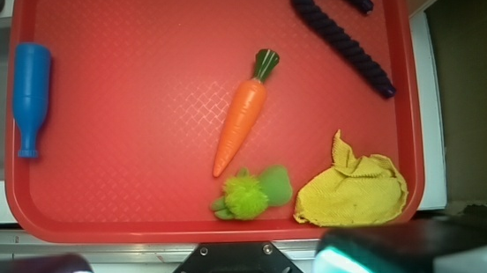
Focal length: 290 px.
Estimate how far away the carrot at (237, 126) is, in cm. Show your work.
Real span ≈ 13.1 cm
Edge pixels: (215, 177), (271, 49)
Apparent span = sqrt((271 - 215)^2 + (177 - 49)^2) = 140 px
Depth = focal length * real span / apparent span = 290 * 13.1 / 140 = 27.1 cm
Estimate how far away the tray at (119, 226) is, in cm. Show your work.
Real span ≈ 40.6 cm
Edge pixels: (7, 98), (416, 98)
Apparent span = 416 - 7 = 409 px
Depth = focal length * real span / apparent span = 290 * 40.6 / 409 = 28.8 cm
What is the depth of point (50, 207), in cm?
28.3
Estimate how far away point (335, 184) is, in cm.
27.7
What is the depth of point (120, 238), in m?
0.271
